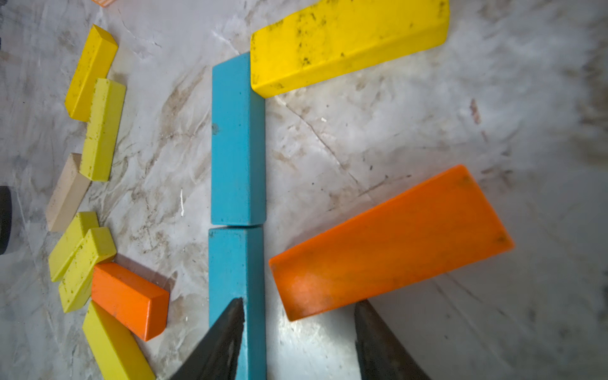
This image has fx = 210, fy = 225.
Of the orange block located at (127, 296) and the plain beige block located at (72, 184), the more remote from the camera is the plain beige block.
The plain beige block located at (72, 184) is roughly 3.2 cm across.
